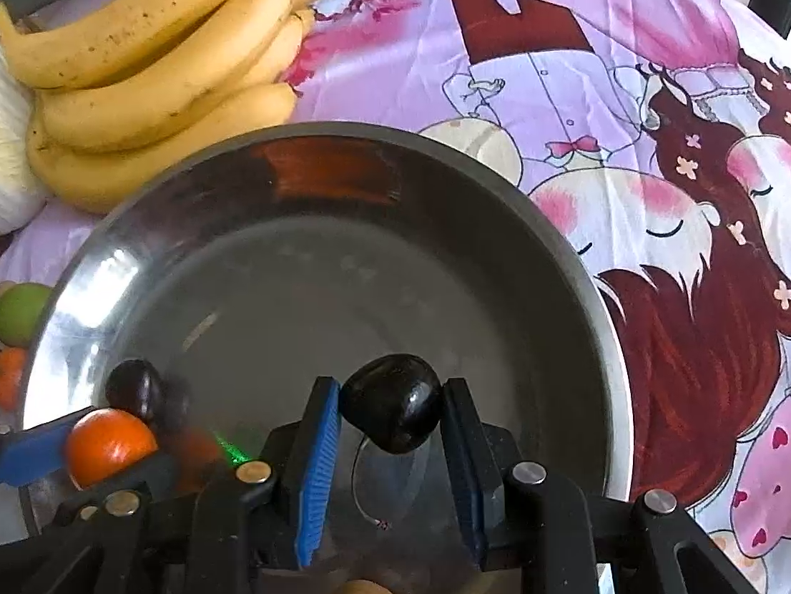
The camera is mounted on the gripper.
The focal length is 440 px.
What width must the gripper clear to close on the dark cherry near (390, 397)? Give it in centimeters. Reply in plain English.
2.7 cm wide.
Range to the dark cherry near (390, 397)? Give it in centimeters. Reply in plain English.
Its depth is about 11.7 cm.
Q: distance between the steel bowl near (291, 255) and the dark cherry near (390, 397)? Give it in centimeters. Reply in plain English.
Just about 9.3 cm.
